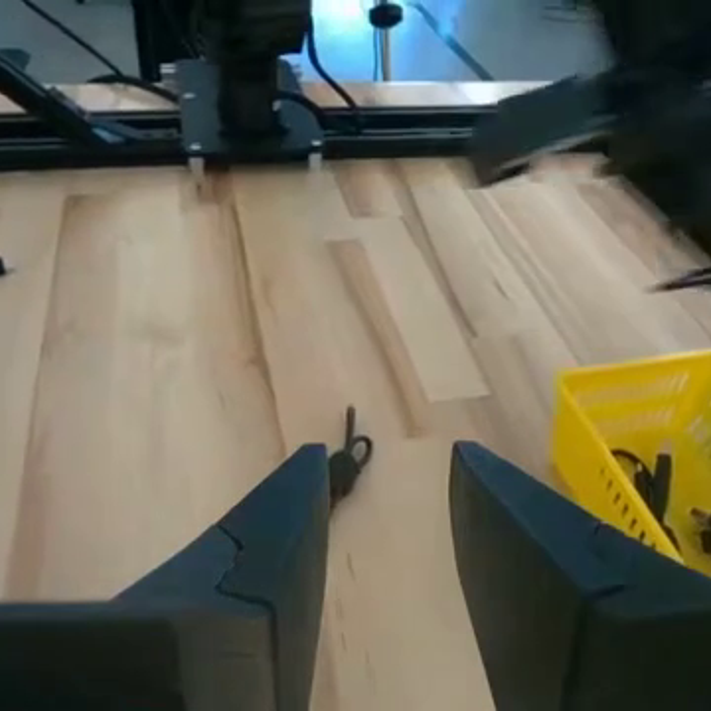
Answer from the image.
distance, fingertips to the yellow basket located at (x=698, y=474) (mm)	330
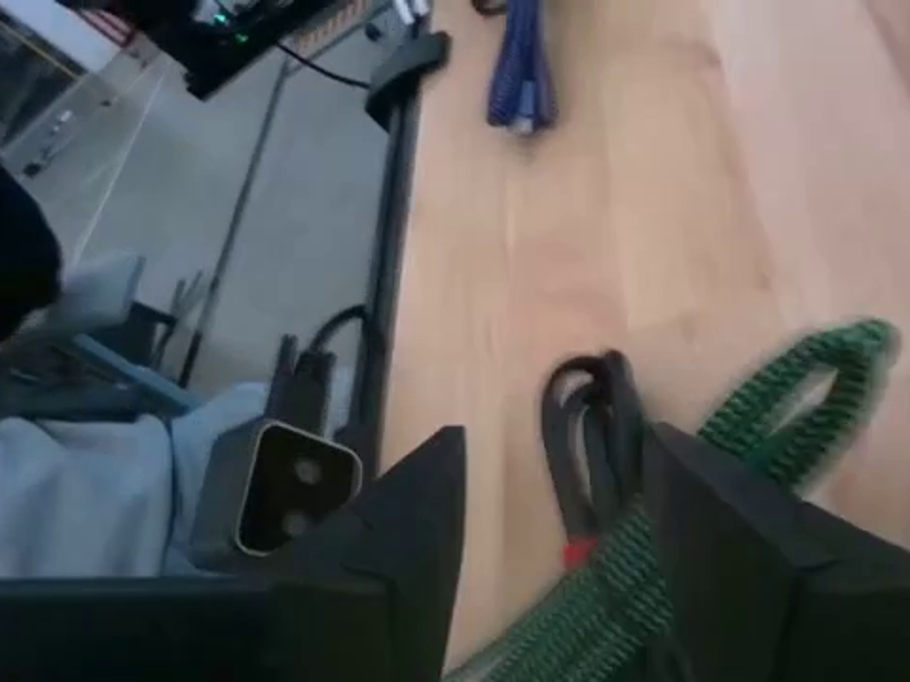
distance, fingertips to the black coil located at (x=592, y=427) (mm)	58
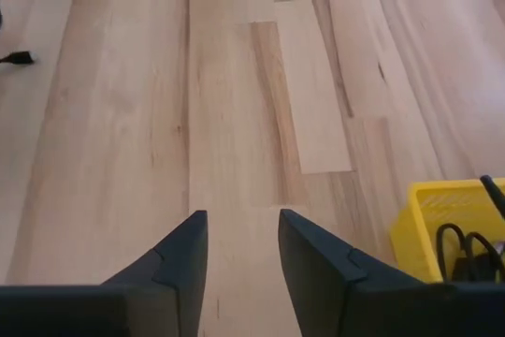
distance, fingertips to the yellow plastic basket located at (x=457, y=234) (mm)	194
